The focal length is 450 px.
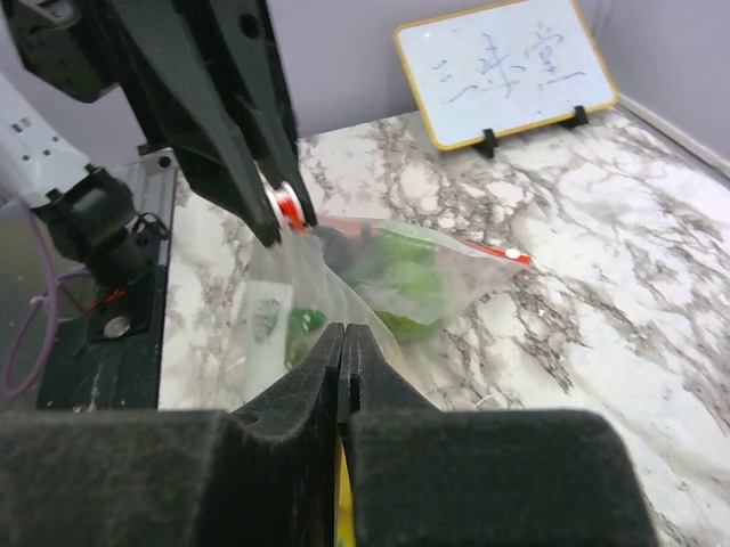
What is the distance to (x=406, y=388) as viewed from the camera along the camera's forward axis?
0.09 metres

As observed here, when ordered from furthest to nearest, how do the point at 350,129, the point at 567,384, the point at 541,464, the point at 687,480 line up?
1. the point at 350,129
2. the point at 567,384
3. the point at 687,480
4. the point at 541,464

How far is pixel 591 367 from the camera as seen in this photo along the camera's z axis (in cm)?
41.3

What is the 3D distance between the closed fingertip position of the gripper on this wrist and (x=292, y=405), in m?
0.07

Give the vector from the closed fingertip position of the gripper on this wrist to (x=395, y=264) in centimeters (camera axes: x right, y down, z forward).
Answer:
(3.4, -2.8, 28.1)

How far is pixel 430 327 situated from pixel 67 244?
394mm

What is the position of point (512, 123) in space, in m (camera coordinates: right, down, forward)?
(0.211, -0.221, 0.648)

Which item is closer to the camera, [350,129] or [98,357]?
[98,357]

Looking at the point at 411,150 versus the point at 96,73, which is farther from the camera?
the point at 411,150

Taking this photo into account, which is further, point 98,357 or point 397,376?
point 98,357

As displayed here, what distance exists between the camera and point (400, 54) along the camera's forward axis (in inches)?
26.14

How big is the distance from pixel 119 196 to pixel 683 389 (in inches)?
23.14

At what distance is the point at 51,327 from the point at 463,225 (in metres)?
0.51

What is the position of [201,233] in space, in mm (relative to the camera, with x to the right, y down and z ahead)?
(-229, -59, 618)

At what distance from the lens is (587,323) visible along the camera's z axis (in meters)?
0.45

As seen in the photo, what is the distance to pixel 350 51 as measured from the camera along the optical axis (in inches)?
28.04

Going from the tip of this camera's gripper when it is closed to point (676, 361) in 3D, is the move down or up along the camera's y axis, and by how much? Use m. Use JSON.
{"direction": "down", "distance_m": 0.061}

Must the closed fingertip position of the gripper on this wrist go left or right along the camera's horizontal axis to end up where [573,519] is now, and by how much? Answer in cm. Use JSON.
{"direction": "right", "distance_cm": 2.0}

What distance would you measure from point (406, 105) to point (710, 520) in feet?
2.29

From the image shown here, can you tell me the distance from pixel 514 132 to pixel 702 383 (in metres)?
0.41

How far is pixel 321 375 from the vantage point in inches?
3.80

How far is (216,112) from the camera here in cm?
16.4

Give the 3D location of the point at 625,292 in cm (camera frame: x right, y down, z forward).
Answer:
(27.0, 1.7, 46.6)

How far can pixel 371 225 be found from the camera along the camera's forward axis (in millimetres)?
471

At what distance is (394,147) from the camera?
2.304 feet

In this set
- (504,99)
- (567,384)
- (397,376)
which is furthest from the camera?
(504,99)

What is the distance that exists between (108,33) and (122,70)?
0.047 ft
